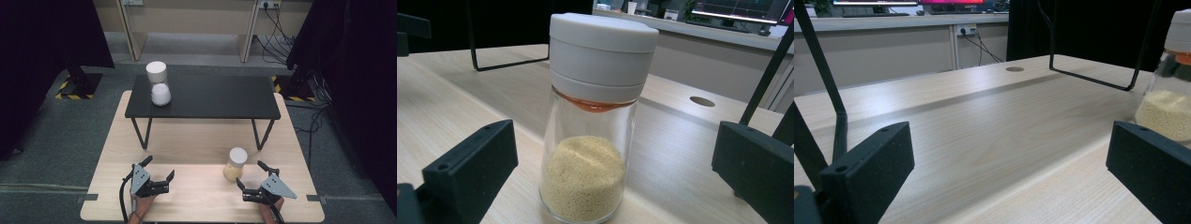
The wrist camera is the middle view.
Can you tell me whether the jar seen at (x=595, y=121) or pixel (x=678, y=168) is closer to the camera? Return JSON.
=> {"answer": "jar seen at (x=595, y=121)"}
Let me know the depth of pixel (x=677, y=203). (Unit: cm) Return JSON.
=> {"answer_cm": 19.0}
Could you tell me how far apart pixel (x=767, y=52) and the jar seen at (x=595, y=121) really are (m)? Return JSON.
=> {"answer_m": 1.590}
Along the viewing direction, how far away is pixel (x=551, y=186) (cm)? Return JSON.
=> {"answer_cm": 14.1}
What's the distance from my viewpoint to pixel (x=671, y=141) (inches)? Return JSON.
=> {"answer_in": 11.2}
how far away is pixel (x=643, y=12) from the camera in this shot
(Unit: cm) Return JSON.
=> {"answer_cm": 249.4}
